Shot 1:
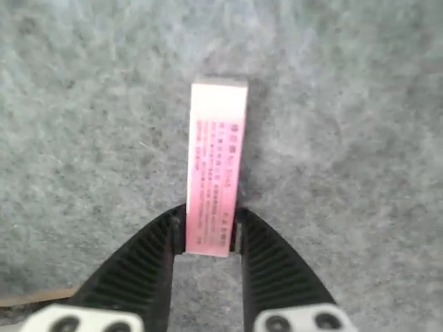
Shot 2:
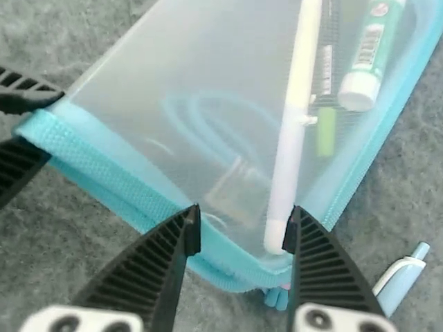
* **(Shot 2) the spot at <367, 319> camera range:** 73 mm
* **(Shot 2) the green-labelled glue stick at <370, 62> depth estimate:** 188 mm
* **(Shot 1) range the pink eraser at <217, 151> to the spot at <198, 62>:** 29 mm
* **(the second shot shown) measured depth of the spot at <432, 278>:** 177 mm
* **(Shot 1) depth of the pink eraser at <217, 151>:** 97 mm
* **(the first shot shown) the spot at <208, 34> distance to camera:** 96 mm
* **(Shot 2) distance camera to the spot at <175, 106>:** 174 mm
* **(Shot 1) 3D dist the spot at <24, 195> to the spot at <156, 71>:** 74 mm
